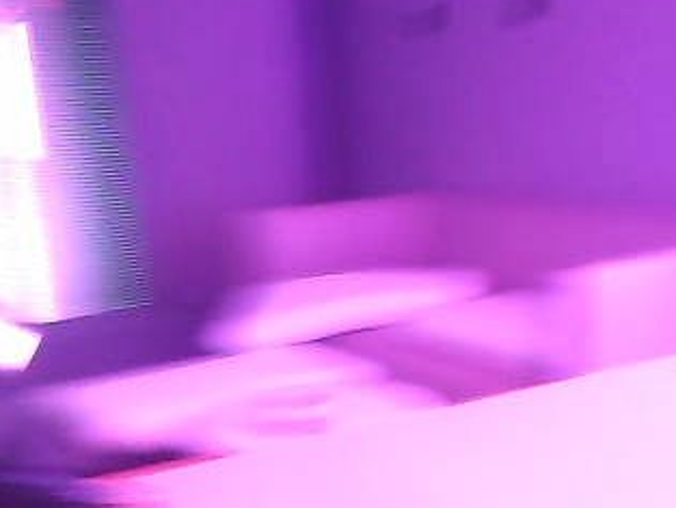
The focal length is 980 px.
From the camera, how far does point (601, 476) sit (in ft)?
2.674

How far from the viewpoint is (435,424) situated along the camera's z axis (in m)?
0.989

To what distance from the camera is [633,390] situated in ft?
3.502

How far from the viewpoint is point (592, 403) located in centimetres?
103.0

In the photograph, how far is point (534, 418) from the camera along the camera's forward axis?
0.992 metres

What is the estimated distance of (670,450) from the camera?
87.0 centimetres

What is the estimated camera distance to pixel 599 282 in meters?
2.021

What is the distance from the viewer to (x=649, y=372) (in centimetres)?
113.6

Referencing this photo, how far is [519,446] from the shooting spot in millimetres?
904
